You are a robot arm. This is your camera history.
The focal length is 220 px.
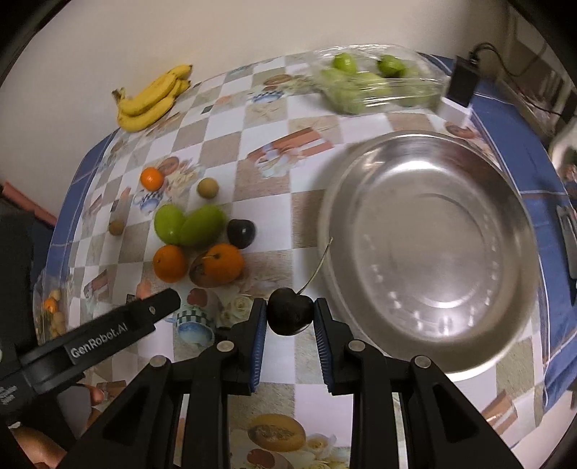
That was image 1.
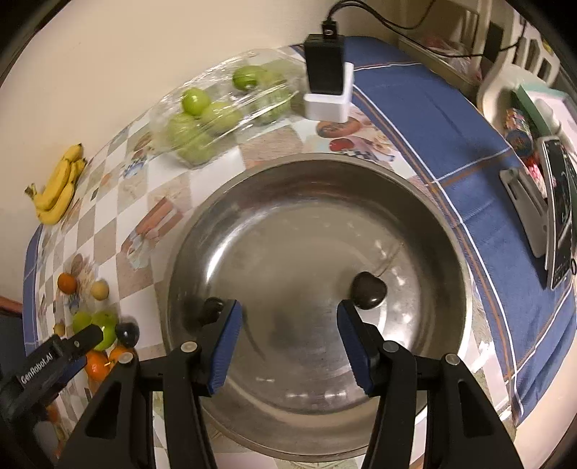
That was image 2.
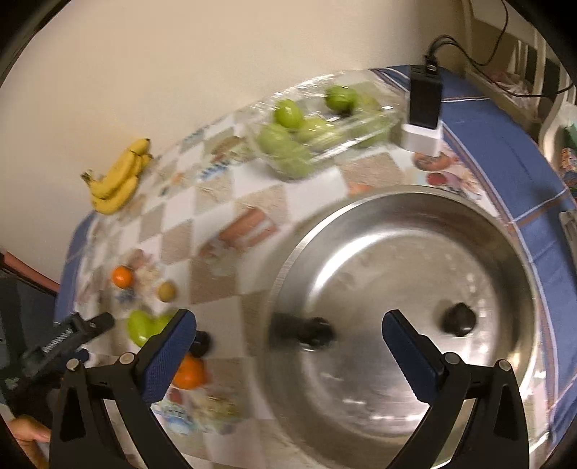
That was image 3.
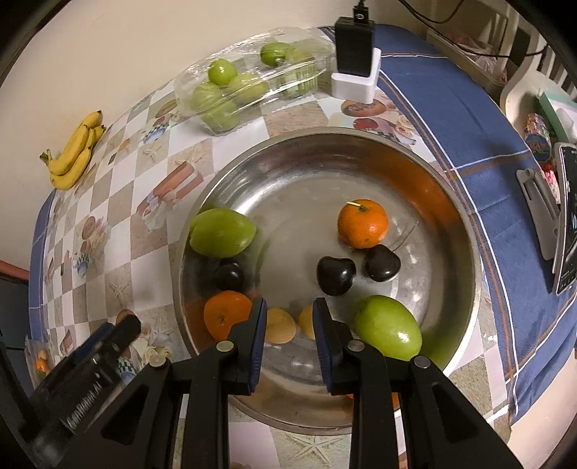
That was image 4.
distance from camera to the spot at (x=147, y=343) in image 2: 7 inches
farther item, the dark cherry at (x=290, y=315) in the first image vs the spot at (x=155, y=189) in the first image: the spot at (x=155, y=189) in the first image
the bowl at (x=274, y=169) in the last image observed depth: 7 inches
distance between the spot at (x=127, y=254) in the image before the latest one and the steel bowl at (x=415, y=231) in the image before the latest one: 16 inches
